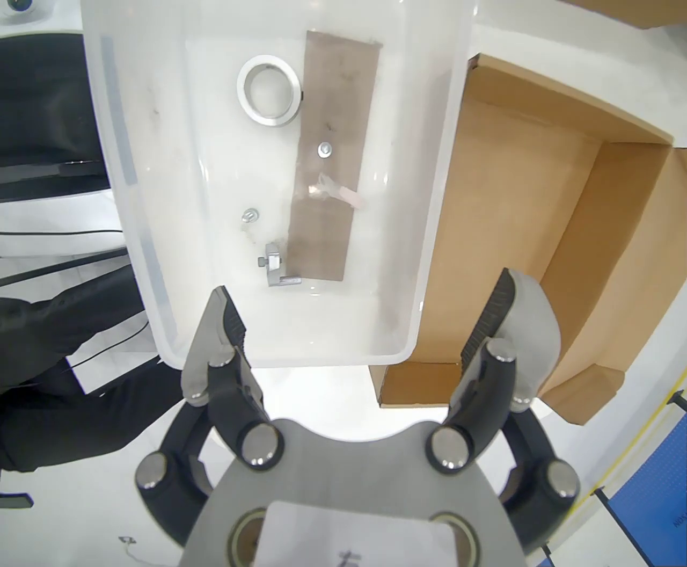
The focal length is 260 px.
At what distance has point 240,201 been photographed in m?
0.24

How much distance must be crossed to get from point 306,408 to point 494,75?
41.9 centimetres

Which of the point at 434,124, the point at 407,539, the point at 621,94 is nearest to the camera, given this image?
the point at 407,539

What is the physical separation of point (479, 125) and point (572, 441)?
288.6 centimetres

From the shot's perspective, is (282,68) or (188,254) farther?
(188,254)

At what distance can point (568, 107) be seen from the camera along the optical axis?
0.19m

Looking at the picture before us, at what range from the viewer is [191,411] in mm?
79

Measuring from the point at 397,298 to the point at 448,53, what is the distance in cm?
17.5

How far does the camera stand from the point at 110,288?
0.59 metres

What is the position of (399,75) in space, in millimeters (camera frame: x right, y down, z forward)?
(42, -166, 217)

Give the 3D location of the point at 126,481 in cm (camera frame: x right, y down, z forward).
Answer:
(-144.4, 136.4, 147.2)

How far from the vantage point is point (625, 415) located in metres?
2.00

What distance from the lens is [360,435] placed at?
41.3 cm

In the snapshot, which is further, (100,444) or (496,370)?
(100,444)

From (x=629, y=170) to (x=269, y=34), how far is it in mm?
350

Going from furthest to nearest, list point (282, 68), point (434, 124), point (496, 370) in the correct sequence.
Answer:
1. point (282, 68)
2. point (434, 124)
3. point (496, 370)

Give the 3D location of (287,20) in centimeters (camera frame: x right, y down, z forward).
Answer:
(-5.0, -19.3, 19.0)

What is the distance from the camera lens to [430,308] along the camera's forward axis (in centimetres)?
31.6

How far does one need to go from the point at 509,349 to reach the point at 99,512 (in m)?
2.99

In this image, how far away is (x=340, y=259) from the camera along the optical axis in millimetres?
279

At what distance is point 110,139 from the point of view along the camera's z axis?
128mm

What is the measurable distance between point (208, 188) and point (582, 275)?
15.63 inches
